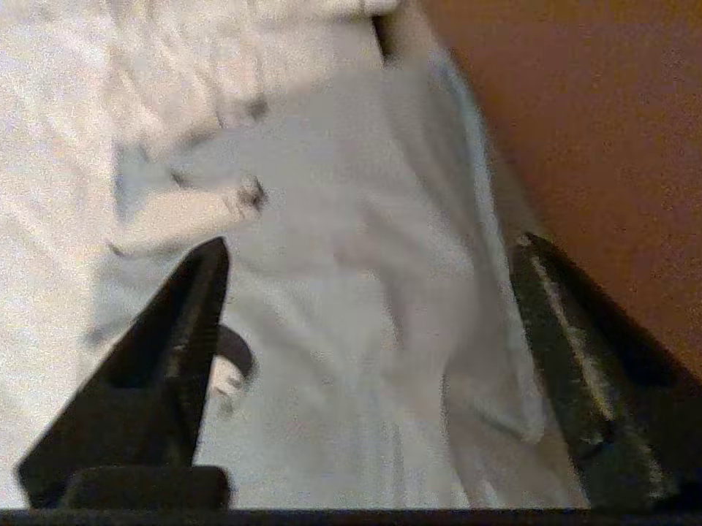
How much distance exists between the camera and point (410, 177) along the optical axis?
1.072ft

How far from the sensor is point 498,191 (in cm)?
37.2

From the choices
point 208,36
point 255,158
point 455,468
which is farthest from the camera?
point 208,36

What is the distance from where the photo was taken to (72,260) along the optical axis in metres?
0.47

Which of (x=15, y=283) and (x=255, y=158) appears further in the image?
(x=15, y=283)

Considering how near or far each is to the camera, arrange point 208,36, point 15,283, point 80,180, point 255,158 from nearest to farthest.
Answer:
point 255,158 → point 15,283 → point 80,180 → point 208,36

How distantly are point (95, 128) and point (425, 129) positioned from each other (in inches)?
17.28

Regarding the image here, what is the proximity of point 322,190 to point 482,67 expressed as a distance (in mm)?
238

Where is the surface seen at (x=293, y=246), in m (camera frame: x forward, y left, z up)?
(0.287, 0.036, 0.010)

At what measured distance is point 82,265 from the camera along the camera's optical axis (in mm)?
461

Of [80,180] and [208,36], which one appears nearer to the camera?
[80,180]

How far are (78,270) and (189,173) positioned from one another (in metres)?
0.19

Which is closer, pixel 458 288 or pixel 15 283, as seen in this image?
pixel 458 288

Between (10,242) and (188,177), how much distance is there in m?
0.26

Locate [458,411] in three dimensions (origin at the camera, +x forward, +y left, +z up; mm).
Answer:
(228, -51, -72)

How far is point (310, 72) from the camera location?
2.294ft

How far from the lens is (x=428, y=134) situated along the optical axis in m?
0.37

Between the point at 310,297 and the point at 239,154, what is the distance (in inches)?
5.88

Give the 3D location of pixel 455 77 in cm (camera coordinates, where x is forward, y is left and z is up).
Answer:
(46.2, -10.1, 18.2)

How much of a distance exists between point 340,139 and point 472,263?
0.444 feet

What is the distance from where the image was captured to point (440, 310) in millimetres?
259

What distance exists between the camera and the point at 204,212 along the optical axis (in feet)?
1.06

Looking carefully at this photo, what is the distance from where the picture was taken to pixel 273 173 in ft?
1.09
